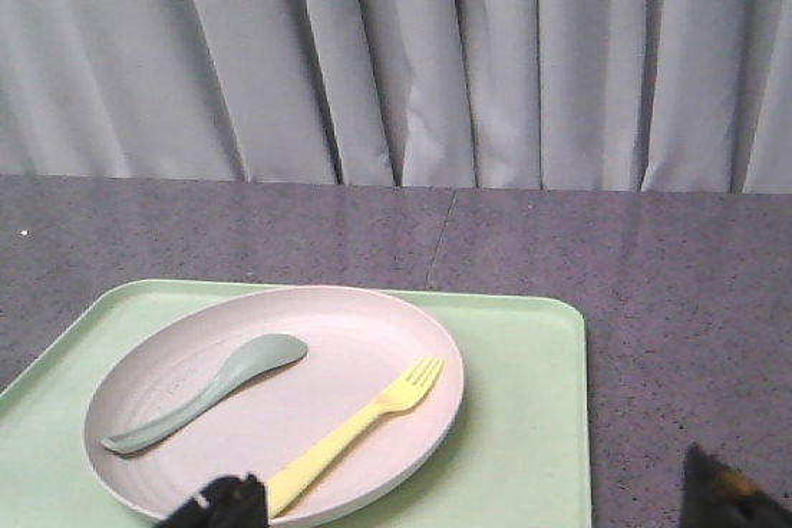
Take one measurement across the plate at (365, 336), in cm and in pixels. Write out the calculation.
True span ≈ 21.7 cm
Edge pixels: (88, 458), (463, 365)
Apparent span = √((463 − 88)² + (458 − 365)²) = 386 px
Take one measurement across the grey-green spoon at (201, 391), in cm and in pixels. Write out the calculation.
True span ≈ 13.7 cm
Edge pixels: (106, 448), (295, 337)
Apparent span = √((295 − 106)² + (448 − 337)²) = 219 px
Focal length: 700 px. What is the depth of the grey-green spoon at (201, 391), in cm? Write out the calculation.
Depth = focal length × true span / apparent span = 700 × 13.7 / 219 = 43.8 cm
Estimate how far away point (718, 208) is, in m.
0.69
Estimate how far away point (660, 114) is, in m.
0.67
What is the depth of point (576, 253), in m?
0.62
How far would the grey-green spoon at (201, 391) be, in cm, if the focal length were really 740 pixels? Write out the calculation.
Depth = focal length × true span / apparent span = 740 × 13.7 / 219 = 46.3 cm
